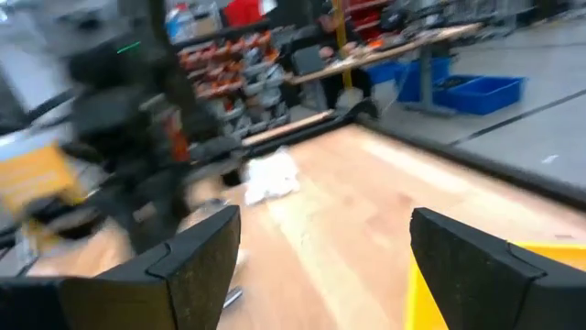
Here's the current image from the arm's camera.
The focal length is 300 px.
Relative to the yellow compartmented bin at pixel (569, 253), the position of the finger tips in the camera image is higher.
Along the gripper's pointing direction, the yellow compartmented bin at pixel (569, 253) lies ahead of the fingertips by 0.098 m.
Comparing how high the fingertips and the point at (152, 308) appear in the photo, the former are higher.
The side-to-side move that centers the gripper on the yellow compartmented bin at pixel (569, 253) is 0.206 m right.
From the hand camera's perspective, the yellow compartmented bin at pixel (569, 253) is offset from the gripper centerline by 0.090 m down.
